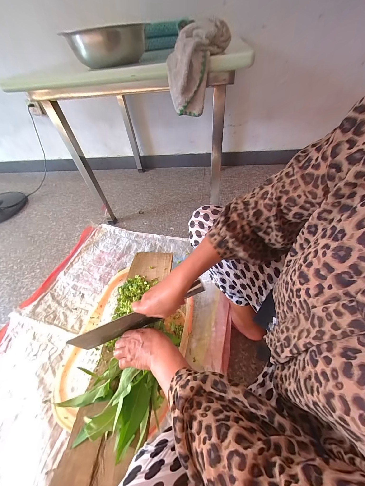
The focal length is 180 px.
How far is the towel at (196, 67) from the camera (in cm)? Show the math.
Edge pixels: (216, 17), (178, 114)
Actual size ≈ 30.1 cm
Size in pixels = √((216 - 178)² + (114 - 17)²) = 104 px
Distance = focal length · actual size / size in pixels = 180 · 30.1 / 104 = 52.1 cm
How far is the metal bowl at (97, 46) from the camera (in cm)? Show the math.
Edge pixels: (60, 35), (143, 23)
Actual size ≈ 26.5 cm
Size in pixels = √((143 - 60)² + (35 - 23)²) = 84 px
Distance = focal length · actual size / size in pixels = 180 · 26.5 / 84 = 56.8 cm
